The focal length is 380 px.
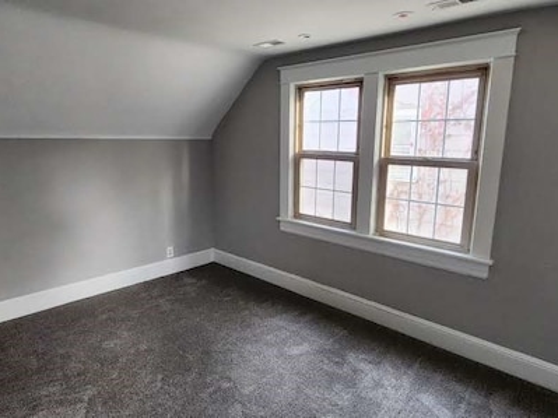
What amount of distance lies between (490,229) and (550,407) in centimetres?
103

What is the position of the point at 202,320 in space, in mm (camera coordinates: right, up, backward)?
(-625, -914, -3081)

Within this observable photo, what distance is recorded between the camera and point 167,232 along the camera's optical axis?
4050 millimetres

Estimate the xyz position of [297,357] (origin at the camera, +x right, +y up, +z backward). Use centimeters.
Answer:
(13, -101, -256)

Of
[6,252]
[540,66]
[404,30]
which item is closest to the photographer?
[540,66]

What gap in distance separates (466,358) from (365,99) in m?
1.97

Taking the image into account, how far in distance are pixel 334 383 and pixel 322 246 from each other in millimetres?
1313

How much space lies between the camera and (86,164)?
341 centimetres

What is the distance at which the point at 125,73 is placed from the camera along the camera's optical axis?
289 cm

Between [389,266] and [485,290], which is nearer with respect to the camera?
[485,290]

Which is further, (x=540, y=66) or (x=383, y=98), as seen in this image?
(x=383, y=98)

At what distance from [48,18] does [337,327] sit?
2.82 meters

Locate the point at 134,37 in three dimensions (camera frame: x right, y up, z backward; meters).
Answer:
(-0.97, 1.16, -2.56)

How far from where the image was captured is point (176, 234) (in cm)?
414

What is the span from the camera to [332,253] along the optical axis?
10.8 ft

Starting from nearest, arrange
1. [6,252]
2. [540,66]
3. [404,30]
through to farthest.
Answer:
[540,66], [404,30], [6,252]

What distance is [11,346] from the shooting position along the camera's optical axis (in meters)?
2.71

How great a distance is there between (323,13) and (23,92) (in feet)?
7.00

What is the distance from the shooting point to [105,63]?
2.72 meters

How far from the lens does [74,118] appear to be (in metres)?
3.11

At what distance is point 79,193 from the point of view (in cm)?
340

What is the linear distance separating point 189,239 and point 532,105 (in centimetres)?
339

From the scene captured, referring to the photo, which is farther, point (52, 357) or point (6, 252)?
point (6, 252)
